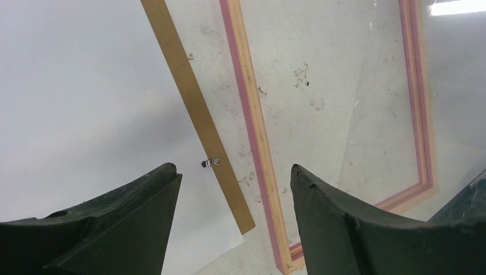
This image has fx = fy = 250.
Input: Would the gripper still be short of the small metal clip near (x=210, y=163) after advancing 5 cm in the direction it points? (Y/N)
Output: Y.
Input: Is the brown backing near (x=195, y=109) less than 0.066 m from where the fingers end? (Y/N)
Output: N.
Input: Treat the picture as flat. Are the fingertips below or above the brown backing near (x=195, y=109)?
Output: Below.
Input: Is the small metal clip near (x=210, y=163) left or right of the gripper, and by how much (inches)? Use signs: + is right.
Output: -1.3
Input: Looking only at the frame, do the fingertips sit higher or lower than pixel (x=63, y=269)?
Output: Higher.
